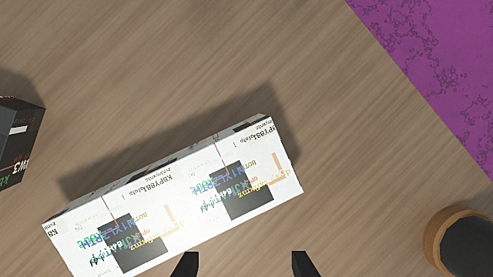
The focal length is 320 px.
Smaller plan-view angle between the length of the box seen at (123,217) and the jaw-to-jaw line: 24 deg
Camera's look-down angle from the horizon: 79 deg
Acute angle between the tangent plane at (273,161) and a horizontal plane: 0 deg
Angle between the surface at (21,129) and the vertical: 0 deg
